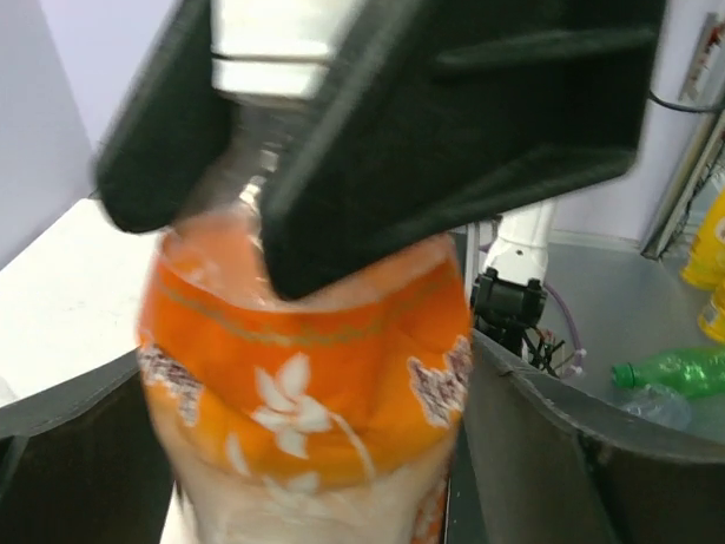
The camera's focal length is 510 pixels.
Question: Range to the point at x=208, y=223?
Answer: I'd estimate 8.2 cm.

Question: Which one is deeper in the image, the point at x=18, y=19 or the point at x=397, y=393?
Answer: the point at x=18, y=19

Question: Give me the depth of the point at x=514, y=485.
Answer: Maybe 9.8 cm.

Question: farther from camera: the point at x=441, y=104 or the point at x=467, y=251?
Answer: That would be the point at x=467, y=251.

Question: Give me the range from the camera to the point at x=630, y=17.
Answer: It's roughly 8.9 cm from the lens.

